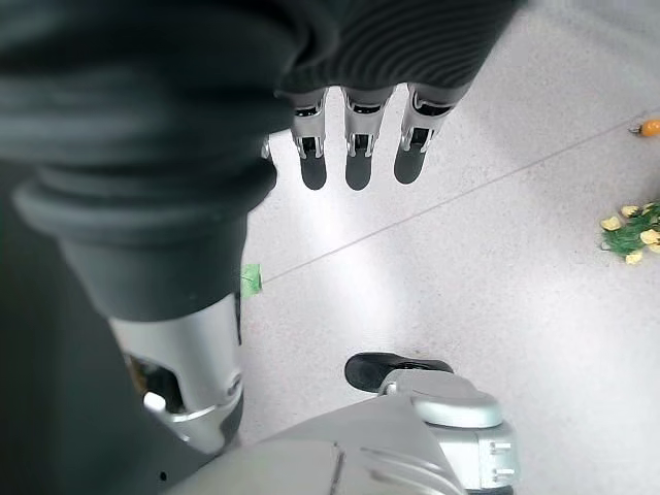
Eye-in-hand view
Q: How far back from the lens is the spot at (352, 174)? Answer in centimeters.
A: 19.9 cm
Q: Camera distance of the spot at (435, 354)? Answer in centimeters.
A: 58.4 cm
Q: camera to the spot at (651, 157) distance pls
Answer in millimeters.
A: 540 mm
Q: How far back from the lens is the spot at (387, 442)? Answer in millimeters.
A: 176 mm
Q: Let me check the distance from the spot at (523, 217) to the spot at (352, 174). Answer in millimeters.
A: 515 mm
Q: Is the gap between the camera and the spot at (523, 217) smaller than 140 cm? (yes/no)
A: yes
